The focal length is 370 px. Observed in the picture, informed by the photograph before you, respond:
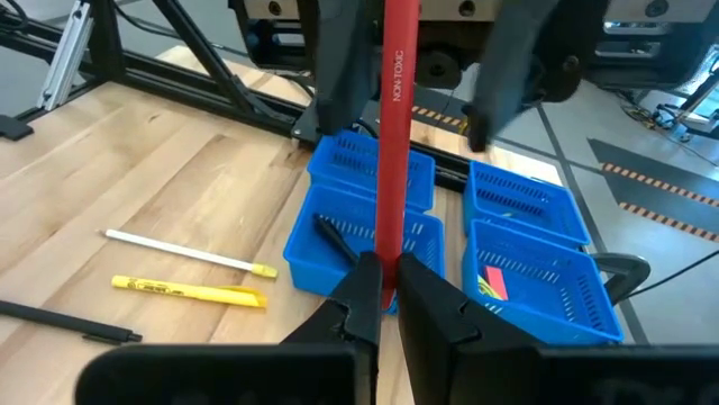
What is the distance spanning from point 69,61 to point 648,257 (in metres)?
2.615

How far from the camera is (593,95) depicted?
4040 millimetres

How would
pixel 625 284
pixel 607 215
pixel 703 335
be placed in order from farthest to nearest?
pixel 607 215, pixel 703 335, pixel 625 284

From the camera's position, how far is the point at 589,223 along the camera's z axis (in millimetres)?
2152

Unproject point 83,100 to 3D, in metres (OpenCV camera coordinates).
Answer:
(-0.382, -0.147, 0.505)

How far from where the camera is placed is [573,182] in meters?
2.462

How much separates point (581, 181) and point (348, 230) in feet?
8.526

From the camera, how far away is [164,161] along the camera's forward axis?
0.456 m

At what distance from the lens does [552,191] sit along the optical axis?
52.9 cm

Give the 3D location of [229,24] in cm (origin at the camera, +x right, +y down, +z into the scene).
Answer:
(-102.9, -147.1, 293.6)

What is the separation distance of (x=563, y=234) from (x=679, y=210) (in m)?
2.846

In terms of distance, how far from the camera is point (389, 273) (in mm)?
101

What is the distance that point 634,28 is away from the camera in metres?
0.135

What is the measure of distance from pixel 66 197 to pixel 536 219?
59.6 centimetres

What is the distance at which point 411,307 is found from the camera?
3.39 inches

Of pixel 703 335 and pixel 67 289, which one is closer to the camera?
pixel 67 289

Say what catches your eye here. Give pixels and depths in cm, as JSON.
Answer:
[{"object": "red crayon", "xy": [396, 135], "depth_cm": 9.2}, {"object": "pink eraser", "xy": [493, 285], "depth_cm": 42.2}, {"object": "black pen", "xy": [338, 239], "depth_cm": 40.4}]

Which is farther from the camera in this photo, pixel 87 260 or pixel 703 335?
pixel 703 335
